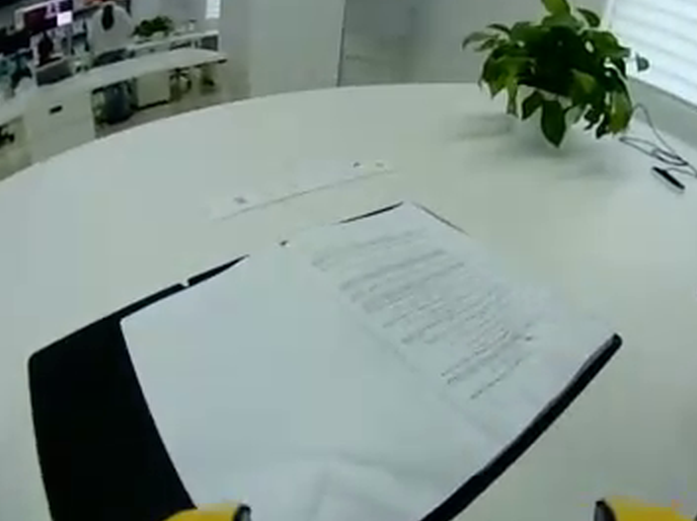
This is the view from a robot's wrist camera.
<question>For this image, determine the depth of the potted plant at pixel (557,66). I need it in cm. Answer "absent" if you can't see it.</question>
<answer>It's about 73.4 centimetres away.</answer>
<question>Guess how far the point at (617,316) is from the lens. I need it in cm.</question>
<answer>Depth: 37.2 centimetres.</answer>
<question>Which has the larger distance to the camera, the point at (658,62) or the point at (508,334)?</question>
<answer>The more distant is the point at (658,62).</answer>
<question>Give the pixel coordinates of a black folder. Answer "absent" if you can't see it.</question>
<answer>(85,439)</answer>
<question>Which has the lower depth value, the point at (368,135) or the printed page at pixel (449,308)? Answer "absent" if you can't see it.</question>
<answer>Going with the printed page at pixel (449,308).</answer>
